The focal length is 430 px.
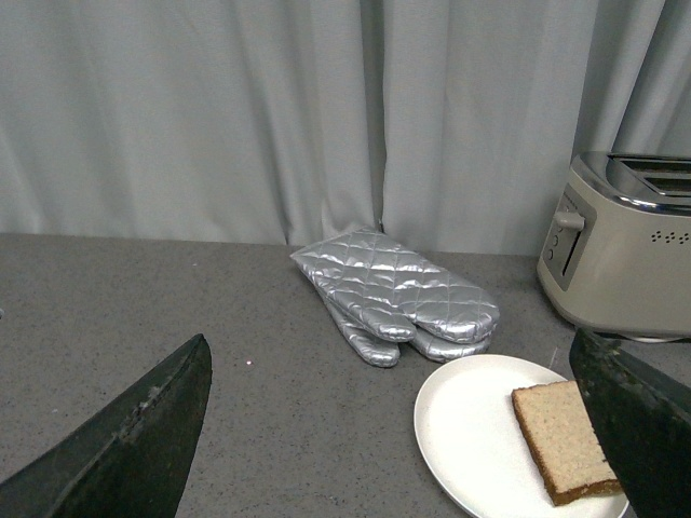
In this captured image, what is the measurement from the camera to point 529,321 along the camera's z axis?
56.0 centimetres

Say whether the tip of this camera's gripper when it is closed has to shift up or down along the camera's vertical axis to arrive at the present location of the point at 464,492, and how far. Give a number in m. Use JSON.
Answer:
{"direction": "down", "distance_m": 0.173}

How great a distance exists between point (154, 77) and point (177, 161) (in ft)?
0.386

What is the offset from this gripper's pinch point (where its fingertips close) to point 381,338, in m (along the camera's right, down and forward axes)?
(0.029, 0.060, 0.365)

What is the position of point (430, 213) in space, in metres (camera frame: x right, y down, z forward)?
(0.129, -0.079, 0.653)

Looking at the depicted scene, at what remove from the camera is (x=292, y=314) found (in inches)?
21.86

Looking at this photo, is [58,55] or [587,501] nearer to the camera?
[587,501]

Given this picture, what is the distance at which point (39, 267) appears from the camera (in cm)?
62.8

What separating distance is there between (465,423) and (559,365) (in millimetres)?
155

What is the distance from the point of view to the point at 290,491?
35.7 cm

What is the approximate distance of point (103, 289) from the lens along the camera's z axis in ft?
1.924

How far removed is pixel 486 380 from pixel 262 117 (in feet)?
1.471

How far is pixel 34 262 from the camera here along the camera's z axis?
0.639 metres

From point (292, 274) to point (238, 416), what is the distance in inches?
9.94

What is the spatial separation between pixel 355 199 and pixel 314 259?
0.122 m

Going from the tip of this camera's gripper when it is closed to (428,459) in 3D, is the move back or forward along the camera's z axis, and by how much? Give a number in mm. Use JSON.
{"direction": "forward", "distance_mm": 282}

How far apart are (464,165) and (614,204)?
21.8cm

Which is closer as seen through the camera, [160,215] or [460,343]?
[460,343]

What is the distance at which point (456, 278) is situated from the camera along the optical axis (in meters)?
0.556

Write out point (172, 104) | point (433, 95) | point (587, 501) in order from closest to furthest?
1. point (587, 501)
2. point (433, 95)
3. point (172, 104)

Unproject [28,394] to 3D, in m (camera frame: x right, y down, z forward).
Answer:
(-0.322, 0.131, 0.434)

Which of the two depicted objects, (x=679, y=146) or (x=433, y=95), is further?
(x=679, y=146)

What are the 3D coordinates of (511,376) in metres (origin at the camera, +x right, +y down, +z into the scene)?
(0.182, 0.121, 0.471)

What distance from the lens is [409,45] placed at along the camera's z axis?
1.688 ft

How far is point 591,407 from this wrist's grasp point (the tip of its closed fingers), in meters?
0.045

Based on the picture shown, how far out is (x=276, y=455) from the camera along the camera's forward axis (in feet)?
1.261

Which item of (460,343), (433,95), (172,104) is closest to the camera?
(460,343)
